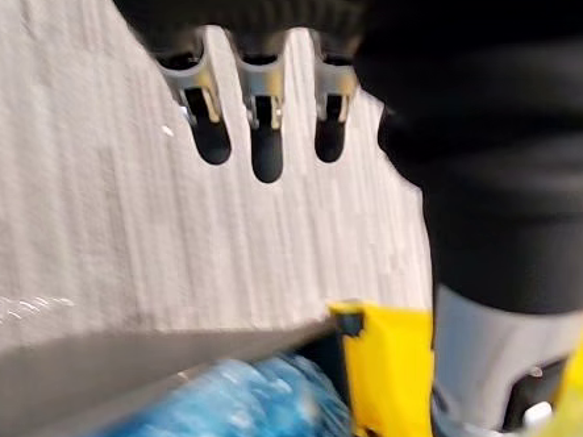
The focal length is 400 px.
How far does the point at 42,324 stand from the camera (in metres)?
0.49

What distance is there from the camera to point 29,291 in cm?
48.4

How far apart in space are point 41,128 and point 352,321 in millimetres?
471

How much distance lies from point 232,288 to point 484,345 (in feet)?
2.28

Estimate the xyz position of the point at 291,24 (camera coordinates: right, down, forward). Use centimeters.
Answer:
(0.0, -3.6, 7.7)

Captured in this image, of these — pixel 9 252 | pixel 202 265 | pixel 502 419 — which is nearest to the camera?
pixel 502 419

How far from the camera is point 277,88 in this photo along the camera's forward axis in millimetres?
149

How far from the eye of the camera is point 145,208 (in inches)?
24.79

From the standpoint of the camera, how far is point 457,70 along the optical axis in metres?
0.05

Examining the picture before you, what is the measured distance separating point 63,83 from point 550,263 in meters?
0.63

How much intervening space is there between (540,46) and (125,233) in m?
0.61

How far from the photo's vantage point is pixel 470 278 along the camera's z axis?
0.08 meters

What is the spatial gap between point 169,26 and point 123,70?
2.055ft

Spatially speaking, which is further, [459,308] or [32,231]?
[32,231]

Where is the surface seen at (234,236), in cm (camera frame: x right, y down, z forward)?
(-10.9, 3.5, 77.6)

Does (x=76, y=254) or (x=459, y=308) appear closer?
(x=459, y=308)

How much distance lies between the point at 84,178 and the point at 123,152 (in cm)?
7.7

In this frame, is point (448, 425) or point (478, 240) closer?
point (478, 240)

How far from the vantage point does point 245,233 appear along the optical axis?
0.80 m

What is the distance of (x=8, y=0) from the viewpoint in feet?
1.73

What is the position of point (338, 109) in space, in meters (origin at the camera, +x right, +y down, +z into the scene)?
(0.022, -0.049, 0.182)

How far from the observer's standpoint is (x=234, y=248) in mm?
772

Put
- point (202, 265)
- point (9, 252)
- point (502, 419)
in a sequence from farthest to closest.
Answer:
point (202, 265)
point (9, 252)
point (502, 419)
